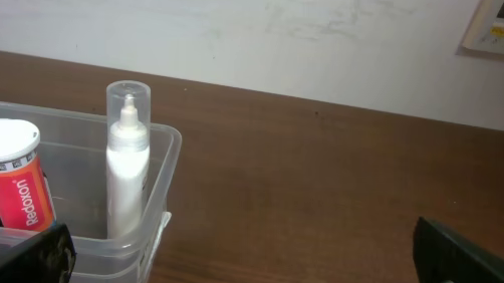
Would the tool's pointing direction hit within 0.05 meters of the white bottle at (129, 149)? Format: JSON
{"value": false}
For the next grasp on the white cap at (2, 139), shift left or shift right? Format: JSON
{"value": "left"}
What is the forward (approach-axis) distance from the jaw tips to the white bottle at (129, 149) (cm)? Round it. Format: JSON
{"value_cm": 13}
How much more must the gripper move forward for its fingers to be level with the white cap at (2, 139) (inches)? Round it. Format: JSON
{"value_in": 3}
